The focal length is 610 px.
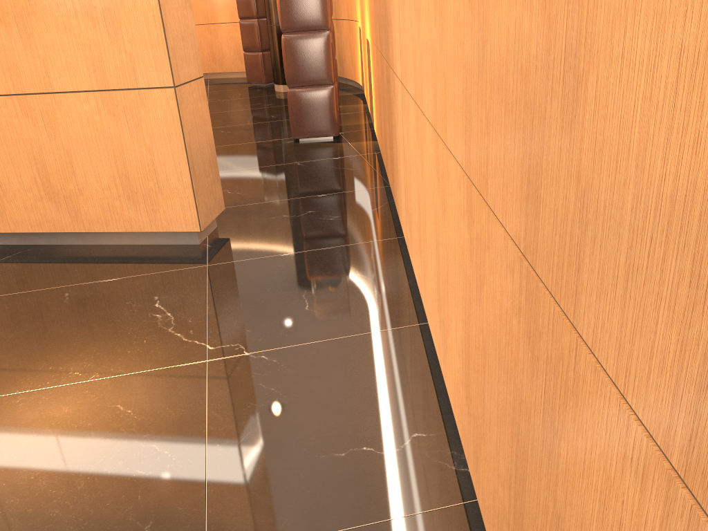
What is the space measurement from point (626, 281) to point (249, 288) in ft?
8.56

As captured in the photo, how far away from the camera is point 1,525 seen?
1.79 metres

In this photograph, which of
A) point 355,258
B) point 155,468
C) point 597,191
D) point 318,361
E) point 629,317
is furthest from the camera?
point 355,258

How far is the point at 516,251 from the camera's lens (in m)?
1.04

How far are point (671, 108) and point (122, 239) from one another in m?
3.68

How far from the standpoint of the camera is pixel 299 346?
2.57m

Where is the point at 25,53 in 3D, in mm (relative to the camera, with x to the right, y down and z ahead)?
(-1782, -1149, 3324)

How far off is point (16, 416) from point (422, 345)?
1.56 meters

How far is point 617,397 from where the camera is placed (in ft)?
2.21

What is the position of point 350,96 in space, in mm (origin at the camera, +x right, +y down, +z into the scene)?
(-42, -2309, 8375)

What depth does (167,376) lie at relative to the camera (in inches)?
95.8

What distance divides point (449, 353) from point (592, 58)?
1.37 meters

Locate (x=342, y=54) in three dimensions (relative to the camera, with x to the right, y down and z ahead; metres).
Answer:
(-0.17, -3.18, 9.24)

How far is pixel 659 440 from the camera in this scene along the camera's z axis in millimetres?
581

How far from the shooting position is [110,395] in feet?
7.69

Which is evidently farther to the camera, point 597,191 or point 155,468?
point 155,468

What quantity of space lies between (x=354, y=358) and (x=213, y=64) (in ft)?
32.4

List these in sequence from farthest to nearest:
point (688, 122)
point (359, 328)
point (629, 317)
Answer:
point (359, 328) > point (629, 317) > point (688, 122)

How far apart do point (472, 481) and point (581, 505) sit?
904 mm

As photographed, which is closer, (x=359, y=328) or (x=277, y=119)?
(x=359, y=328)

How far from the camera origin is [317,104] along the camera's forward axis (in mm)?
5874

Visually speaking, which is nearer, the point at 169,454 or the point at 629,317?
the point at 629,317

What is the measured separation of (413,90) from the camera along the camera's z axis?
2386 mm
